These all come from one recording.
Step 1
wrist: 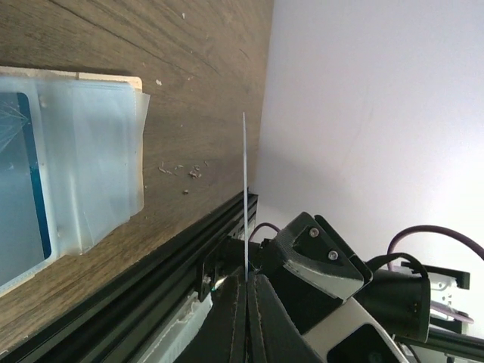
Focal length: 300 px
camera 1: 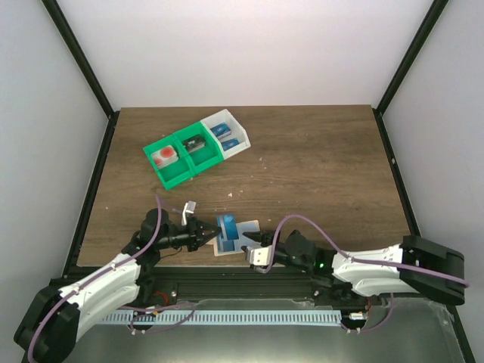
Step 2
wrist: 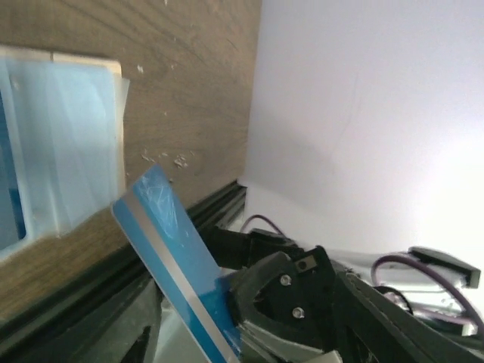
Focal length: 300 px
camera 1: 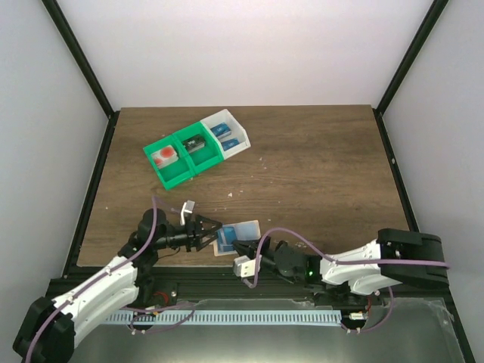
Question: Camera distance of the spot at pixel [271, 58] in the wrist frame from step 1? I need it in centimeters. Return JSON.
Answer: {"result_cm": 73}

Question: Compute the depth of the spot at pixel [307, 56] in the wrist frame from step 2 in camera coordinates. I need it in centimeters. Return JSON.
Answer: {"result_cm": 71}

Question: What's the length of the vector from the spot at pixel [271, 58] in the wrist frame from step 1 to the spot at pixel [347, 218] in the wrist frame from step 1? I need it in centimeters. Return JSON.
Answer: {"result_cm": 44}

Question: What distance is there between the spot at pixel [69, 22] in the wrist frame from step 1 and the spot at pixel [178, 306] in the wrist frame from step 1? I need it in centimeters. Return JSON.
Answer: {"result_cm": 31}

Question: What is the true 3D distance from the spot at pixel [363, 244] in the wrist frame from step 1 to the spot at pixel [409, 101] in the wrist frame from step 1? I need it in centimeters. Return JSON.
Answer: {"result_cm": 36}

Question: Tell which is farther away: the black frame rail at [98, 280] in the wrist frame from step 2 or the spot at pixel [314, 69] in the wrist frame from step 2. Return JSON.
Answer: {"result": "spot at pixel [314, 69] in the wrist frame from step 2"}

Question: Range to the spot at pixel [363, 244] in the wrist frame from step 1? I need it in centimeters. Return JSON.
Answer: {"result_cm": 75}

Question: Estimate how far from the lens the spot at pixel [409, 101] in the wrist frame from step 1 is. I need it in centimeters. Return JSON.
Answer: {"result_cm": 68}

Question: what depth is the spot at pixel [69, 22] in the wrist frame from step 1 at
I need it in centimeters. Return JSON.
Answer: {"result_cm": 16}

